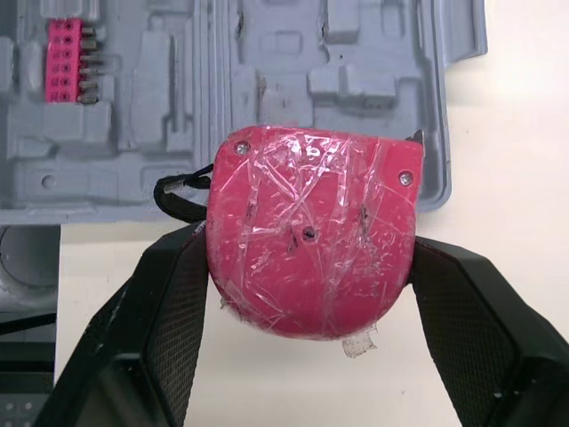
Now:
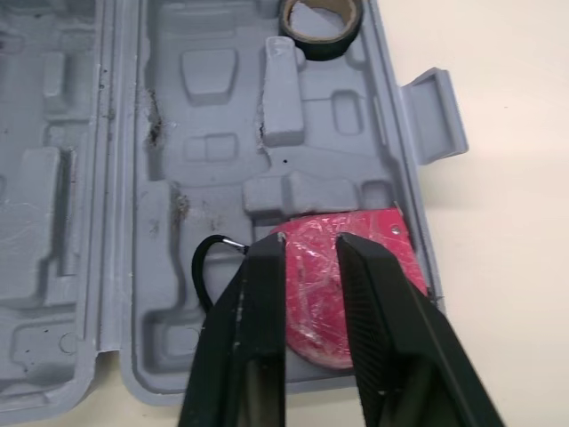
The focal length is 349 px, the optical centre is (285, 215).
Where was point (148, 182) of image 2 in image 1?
[239, 65]
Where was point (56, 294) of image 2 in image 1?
[173, 143]
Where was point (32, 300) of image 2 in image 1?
[158, 145]
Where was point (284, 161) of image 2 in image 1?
[340, 56]
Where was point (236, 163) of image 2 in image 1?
[302, 55]
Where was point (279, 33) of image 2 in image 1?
out of view
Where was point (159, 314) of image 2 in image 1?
hidden
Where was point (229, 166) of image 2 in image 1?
[297, 58]
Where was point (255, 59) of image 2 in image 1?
out of view
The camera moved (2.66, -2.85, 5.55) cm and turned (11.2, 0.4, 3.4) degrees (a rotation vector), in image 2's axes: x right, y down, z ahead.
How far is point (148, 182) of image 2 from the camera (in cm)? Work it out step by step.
Match in image 1: (239, 65)
Lens distortion: small
Without the rotation = (239, 65) rotated by (-11.2, -0.4, -3.4) degrees = (233, 143)
Shift in x = 233 − 148 = 85 px
Pixels from centre = 233 − 285 = -52 px
Depth = (focal length × move right − pixels from centre × move ahead) ÷ shift = (349 × 2.66 − (-52) × 5.55) ÷ 85 = (928.34 − (-288.6)) ÷ 85 = 1216.94 ÷ 85 = 14.3 cm
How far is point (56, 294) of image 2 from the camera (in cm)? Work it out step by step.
Match in image 1: (173, 143)
Lens distortion: small
Without the rotation = (173, 143) rotated by (-11.2, -0.4, -3.4) degrees = (170, 219)
Shift in x = 170 − 56 = 114 px
Pixels from centre = 170 − 285 = -115 px
Depth = (focal length × move right − pixels from centre × move ahead) ÷ shift = (349 × 2.66 − (-115) × 5.55) ÷ 114 = (928.34 − (-638.25)) ÷ 114 = 1566.59 ÷ 114 = 13.7 cm
